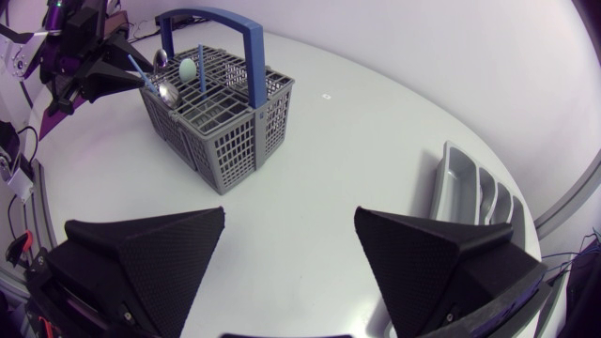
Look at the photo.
For the surface at [451, 169] versus the surface at [175, 181], closer to the camera is the surface at [175, 181].
Of the surface at [432, 165] and the surface at [339, 74], the one in front from the camera's view is the surface at [432, 165].
Between the surface at [293, 232] and the surface at [304, 127], the one that lies farther from the camera is the surface at [304, 127].
Measured from the camera, the surface at [458, 115] is 52 cm away.
